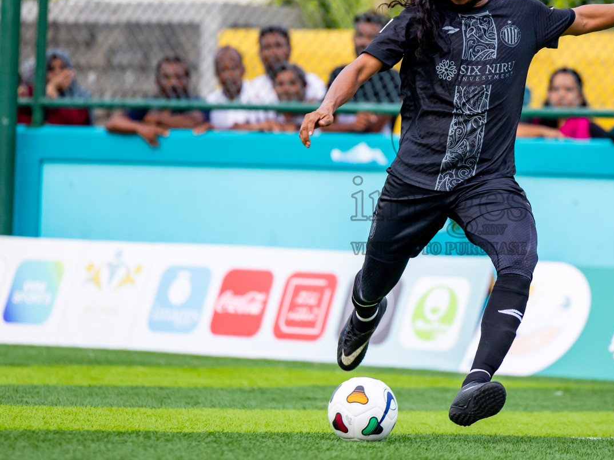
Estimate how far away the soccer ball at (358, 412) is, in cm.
793.0
